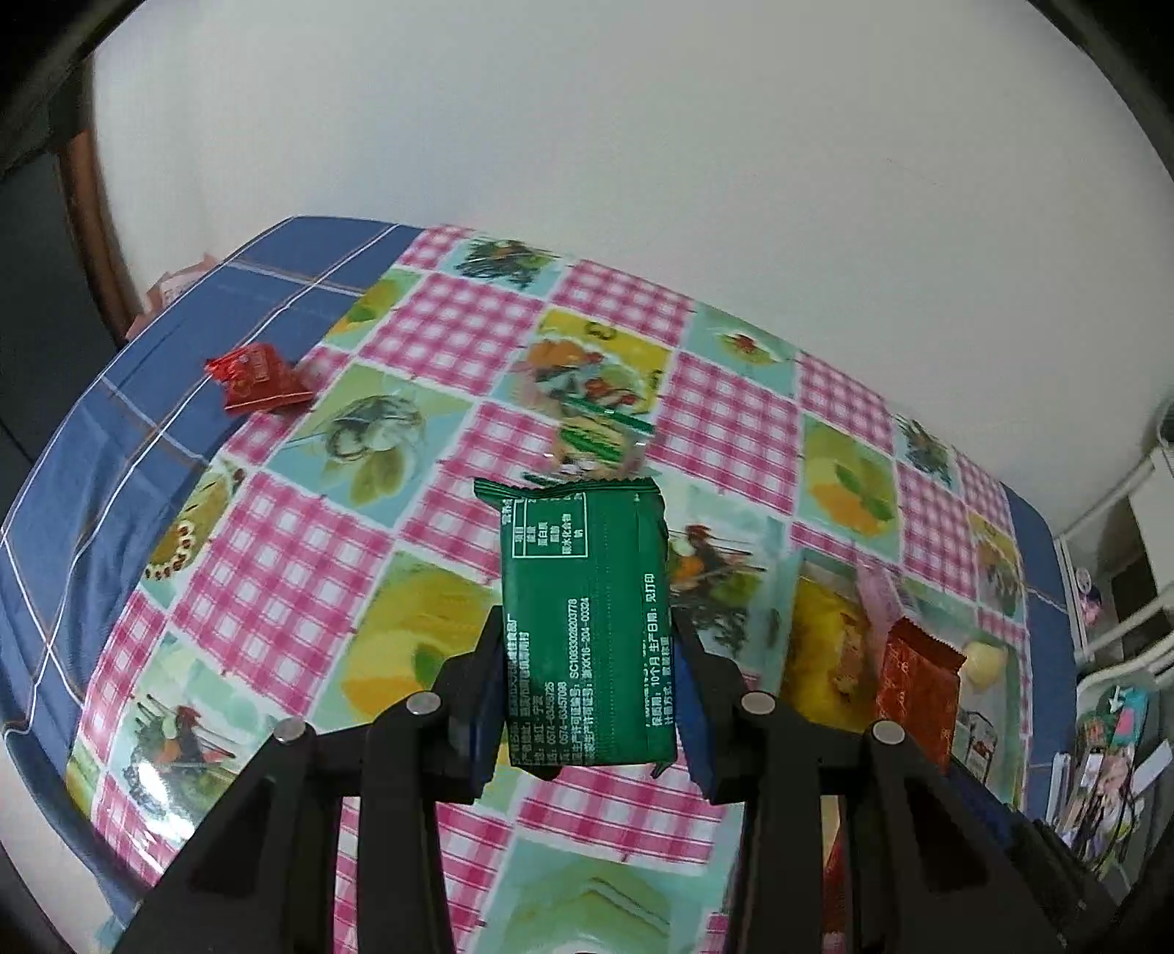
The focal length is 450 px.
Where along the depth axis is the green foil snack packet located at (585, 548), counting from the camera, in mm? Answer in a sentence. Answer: The camera is separated from the green foil snack packet located at (585, 548) by 108mm.
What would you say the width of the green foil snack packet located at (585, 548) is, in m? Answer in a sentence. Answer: The estimated width of the green foil snack packet located at (585, 548) is 0.038m.
